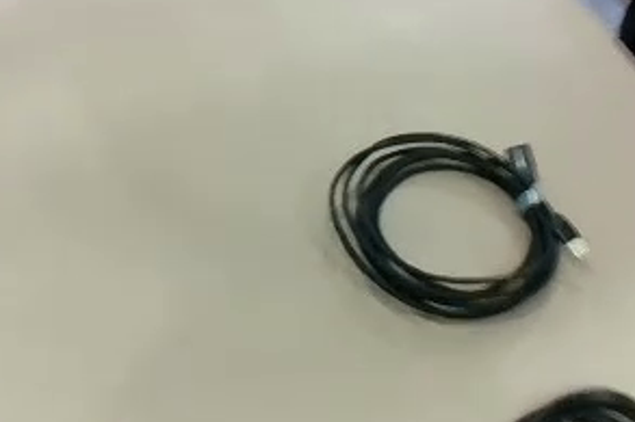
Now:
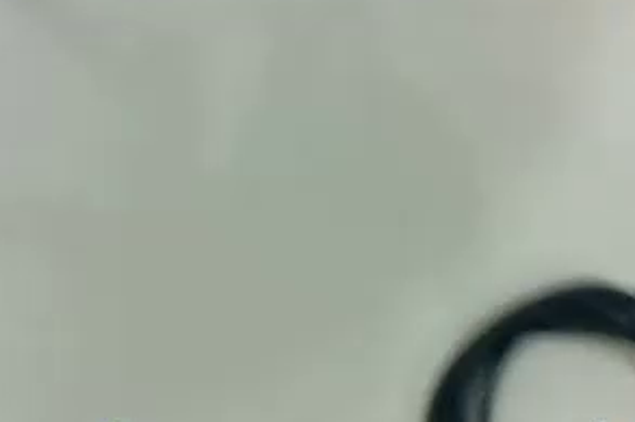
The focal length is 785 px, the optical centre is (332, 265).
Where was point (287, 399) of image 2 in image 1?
[391, 414]
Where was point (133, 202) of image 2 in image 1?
[314, 252]
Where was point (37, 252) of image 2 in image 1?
[233, 261]
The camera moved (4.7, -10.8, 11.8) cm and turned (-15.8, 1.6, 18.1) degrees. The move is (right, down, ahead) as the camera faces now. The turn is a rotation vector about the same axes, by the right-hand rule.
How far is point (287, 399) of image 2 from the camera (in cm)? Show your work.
In image 1: (391, 414)
Lens distortion: small
With the camera's turn undone = (391, 414) rotated by (15.8, -1.6, -18.1) degrees = (378, 177)
Disparity in y = 177 − 399 = -222 px
Pixels from centre = 177 − 265 = -88 px
Depth = (focal length × move down − pixels from centre × move ahead) ÷ disparity = (785 × (-10.8) − (-88) × 11.8) ÷ (-222) = (-8478 − (-1038.4)) ÷ (-222) = -7439.6 ÷ (-222) = 33.5 cm
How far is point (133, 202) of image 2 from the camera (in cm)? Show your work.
In image 1: (314, 252)
Lens distortion: small
With the camera's turn undone = (314, 252) rotated by (15.8, -1.6, -18.1) degrees = (253, 43)
Disparity in y = 43 − 202 = -159 px
Pixels from centre = 43 − 265 = -222 px
Depth = (focal length × move down − pixels from centre × move ahead) ÷ disparity = (785 × (-10.8) − (-222) × 11.8) ÷ (-159) = (-8478 − (-2619.6)) ÷ (-159) = -5858.4 ÷ (-159) = 36.8 cm
